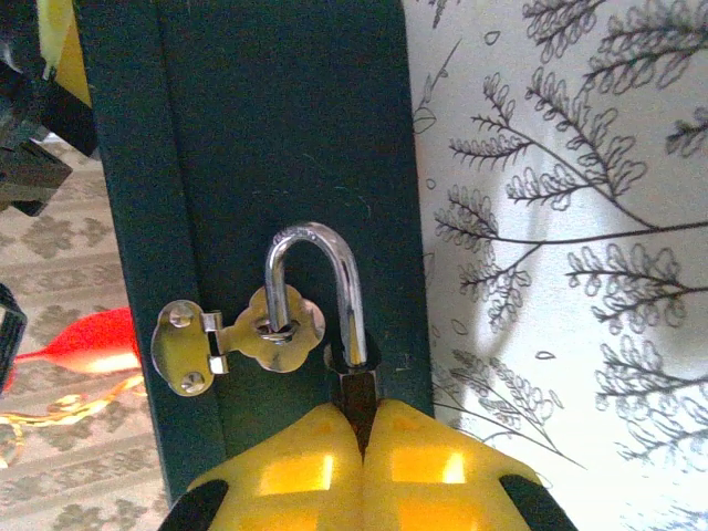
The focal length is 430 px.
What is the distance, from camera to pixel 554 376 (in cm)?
7.9

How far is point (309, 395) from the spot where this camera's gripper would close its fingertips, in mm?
24

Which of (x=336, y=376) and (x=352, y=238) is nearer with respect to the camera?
(x=336, y=376)

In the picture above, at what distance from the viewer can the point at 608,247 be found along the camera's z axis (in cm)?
6.4

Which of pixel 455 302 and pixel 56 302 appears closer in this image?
pixel 455 302

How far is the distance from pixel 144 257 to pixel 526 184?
8.1 cm

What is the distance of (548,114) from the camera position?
0.232 ft

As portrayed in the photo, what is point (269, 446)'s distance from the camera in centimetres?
7.4

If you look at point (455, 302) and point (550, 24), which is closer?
point (550, 24)

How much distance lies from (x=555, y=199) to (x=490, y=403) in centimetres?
5.1

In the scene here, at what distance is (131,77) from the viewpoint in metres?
0.090

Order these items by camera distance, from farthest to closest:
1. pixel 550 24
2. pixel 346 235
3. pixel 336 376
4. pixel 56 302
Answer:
pixel 56 302 → pixel 346 235 → pixel 336 376 → pixel 550 24

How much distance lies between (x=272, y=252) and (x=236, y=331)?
0.021m

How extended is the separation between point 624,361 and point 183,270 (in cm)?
8.8

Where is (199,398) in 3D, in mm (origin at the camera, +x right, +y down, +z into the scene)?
(-38, 32, 103)

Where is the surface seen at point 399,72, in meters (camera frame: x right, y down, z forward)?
(0.011, -0.050, 0.111)

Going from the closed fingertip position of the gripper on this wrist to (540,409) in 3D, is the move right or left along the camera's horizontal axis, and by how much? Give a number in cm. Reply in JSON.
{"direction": "right", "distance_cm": 3.5}

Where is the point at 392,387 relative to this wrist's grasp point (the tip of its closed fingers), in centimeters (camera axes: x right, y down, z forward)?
(0.9, -0.1, 3.0)

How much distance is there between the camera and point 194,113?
0.096m

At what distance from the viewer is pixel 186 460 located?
10.5 cm

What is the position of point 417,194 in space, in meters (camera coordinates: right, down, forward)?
(0.016, -0.019, 0.118)

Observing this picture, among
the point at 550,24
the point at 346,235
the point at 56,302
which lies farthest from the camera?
the point at 56,302

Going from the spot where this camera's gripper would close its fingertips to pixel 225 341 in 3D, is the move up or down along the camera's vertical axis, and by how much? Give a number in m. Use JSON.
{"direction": "up", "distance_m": 0.018}

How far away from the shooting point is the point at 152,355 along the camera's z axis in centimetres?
9.8

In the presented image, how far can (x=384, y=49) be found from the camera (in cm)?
10.8

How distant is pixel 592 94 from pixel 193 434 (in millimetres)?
108
